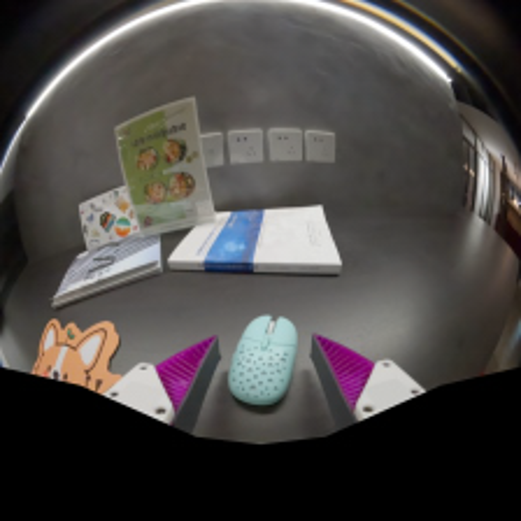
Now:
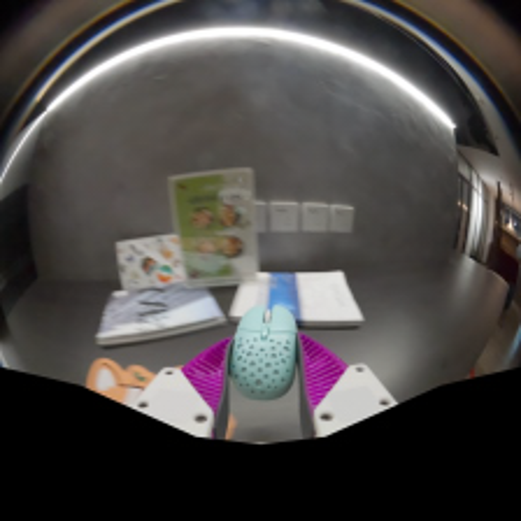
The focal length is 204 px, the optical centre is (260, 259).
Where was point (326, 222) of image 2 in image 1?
[300, 150]
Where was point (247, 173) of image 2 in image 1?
[190, 103]
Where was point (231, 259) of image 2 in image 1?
[183, 199]
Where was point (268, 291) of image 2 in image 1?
[221, 230]
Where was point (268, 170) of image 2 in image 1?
[223, 100]
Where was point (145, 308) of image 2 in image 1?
[96, 264]
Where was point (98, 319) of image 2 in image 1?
[59, 283]
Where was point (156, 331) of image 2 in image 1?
[94, 284]
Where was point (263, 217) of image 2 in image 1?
[221, 149]
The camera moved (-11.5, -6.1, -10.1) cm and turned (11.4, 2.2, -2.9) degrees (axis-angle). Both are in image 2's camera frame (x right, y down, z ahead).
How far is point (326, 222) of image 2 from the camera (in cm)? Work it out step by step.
In image 1: (300, 150)
Lens distortion: too large to triangulate
Depth by eye ≈ 63.2 cm
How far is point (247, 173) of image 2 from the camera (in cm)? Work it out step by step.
In image 1: (190, 103)
Lens distortion: too large to triangulate
Depth by eye ≈ 47.2 cm
